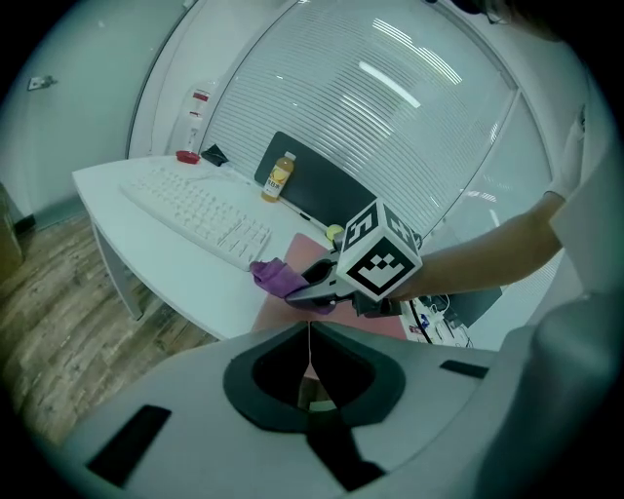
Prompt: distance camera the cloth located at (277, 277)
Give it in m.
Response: 0.219 metres.

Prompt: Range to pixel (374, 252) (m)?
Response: 0.126 metres.

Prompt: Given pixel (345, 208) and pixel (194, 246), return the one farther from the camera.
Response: Pixel (345, 208).

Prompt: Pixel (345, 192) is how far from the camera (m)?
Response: 0.582 metres.

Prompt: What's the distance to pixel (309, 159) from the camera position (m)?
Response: 0.537 metres.

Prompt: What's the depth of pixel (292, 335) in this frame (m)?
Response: 0.084 metres.

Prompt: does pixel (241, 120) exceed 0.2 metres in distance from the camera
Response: Yes.

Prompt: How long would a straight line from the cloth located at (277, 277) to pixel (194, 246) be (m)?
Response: 0.161 metres.

